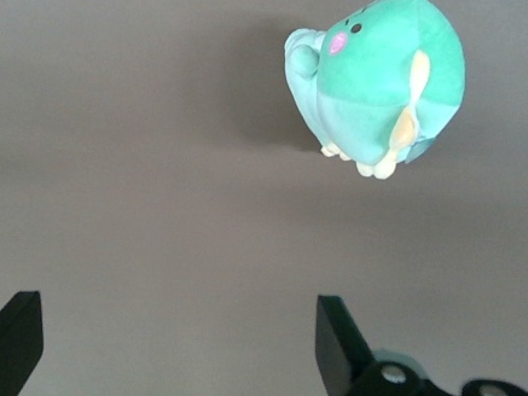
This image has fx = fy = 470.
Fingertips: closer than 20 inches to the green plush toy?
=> yep
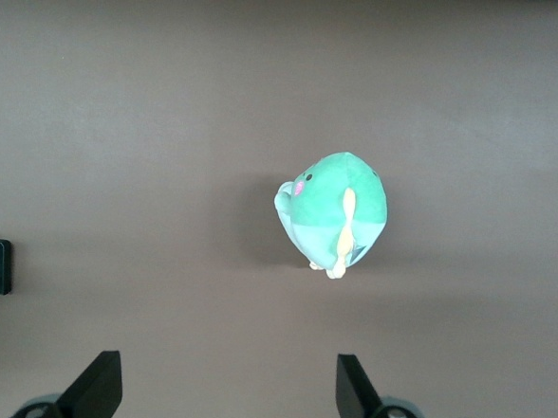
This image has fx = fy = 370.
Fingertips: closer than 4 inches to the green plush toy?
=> nope
